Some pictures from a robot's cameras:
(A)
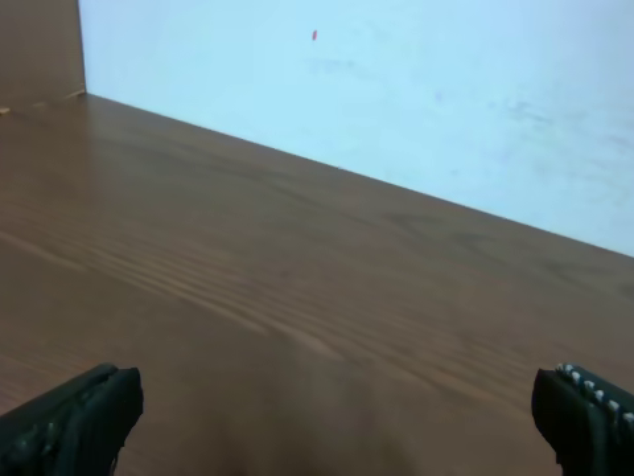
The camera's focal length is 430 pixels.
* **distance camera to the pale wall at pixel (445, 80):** 0.540 m
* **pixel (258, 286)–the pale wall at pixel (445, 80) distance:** 0.364 m
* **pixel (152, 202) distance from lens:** 0.464 m
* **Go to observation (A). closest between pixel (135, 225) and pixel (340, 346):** Pixel (340, 346)
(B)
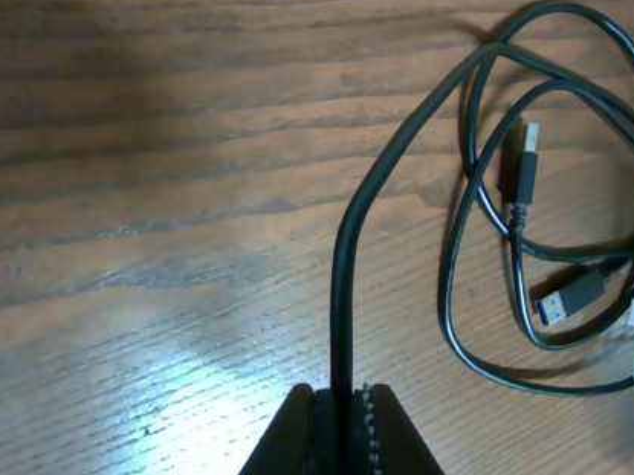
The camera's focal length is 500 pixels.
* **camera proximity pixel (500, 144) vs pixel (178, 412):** Pixel (178, 412)
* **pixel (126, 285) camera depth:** 0.152 m
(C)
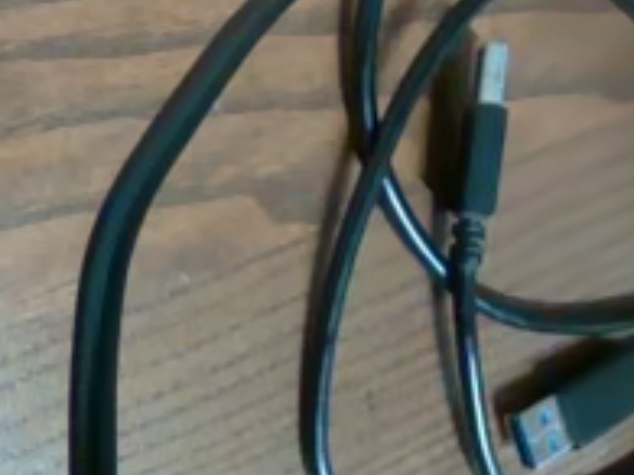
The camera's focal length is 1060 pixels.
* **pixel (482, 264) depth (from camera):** 0.231 m
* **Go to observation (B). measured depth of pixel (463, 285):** 0.202 m
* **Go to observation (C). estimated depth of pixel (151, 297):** 0.184 m
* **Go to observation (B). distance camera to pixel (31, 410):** 0.145 m
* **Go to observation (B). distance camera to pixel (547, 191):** 0.216 m
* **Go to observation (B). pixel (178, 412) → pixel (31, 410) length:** 0.041 m
